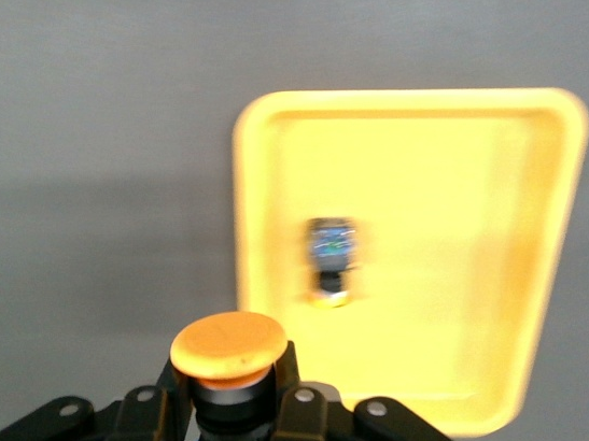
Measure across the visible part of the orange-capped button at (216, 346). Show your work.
True span ≈ 3.8 cm
Endpoints: (171, 346), (286, 346)
Span in pixels = 286 − 171 = 115 px
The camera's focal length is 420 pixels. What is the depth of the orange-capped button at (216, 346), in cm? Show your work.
Distance from the camera = focal length × true span ÷ span in pixels = 420 × 3.8 ÷ 115 = 13.9 cm
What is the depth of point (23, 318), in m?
0.420
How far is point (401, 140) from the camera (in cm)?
34.6
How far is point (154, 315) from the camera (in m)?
0.413
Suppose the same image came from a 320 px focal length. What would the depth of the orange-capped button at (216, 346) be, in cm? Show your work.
Distance from the camera = focal length × true span ÷ span in pixels = 320 × 3.8 ÷ 115 = 10.6 cm
